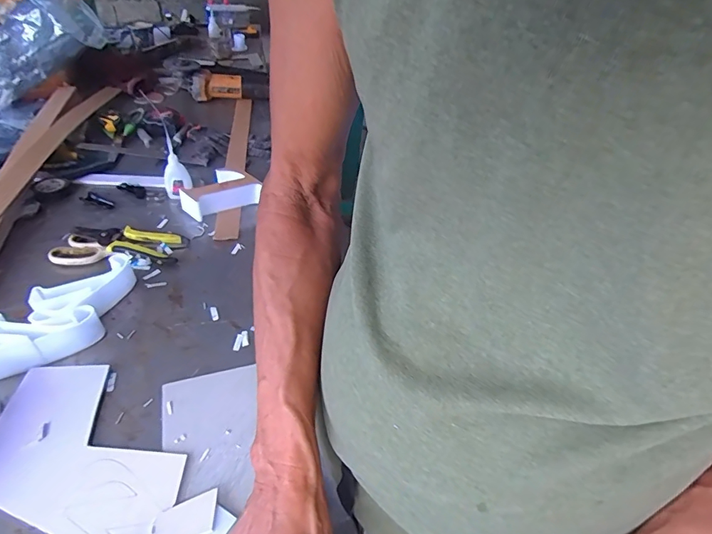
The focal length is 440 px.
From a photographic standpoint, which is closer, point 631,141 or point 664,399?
point 631,141

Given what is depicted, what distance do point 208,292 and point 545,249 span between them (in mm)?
522

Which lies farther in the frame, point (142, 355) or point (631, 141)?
point (142, 355)

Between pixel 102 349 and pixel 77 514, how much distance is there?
20.2 cm

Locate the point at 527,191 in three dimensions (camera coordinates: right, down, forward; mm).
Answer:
(72, -31, 184)

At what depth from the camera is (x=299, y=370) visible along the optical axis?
1.149 feet

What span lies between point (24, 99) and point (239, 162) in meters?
0.575

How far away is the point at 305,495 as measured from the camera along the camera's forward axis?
1.039 ft

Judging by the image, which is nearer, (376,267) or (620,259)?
(620,259)

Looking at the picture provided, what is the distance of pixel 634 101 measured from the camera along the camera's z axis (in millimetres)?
147

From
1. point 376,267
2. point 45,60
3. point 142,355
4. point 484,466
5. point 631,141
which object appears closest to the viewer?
point 631,141

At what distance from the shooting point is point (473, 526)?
0.852 ft

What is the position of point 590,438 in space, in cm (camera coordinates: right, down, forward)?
(12.1, 8.8, 22.6)

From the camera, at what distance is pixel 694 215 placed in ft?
0.489

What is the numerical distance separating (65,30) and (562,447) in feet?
4.257

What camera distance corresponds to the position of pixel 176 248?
0.698 m

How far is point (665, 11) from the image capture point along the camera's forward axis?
5.13 inches

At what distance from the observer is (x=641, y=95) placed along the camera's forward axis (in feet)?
0.476

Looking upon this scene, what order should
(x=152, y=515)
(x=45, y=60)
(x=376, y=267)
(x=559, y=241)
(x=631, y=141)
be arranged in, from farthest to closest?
1. (x=45, y=60)
2. (x=152, y=515)
3. (x=376, y=267)
4. (x=559, y=241)
5. (x=631, y=141)

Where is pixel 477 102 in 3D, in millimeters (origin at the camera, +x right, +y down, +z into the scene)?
(51, -70, 185)

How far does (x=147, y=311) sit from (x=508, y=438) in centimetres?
51.1

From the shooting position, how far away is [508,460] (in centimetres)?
23.4

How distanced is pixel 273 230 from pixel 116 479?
0.927ft
